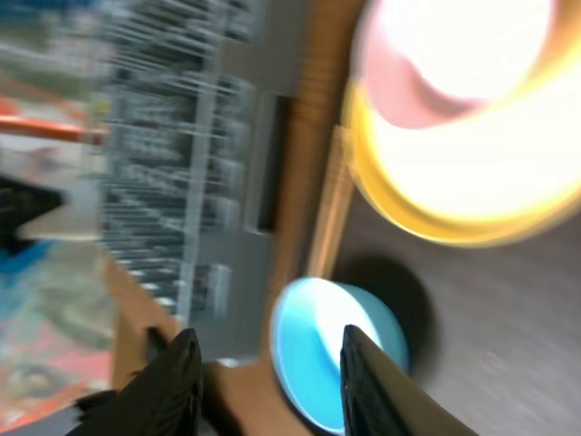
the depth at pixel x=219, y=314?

Around 0.421 m.

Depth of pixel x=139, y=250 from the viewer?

Around 0.642 m.

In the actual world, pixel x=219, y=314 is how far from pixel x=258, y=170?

Around 0.160 m.

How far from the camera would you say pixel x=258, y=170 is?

Around 0.415 m.

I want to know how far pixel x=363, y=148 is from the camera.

Around 0.331 m.

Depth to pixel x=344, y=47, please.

Around 0.364 m.

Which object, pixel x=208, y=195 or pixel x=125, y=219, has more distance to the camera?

Pixel x=125, y=219.

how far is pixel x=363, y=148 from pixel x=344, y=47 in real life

Around 0.105 m.

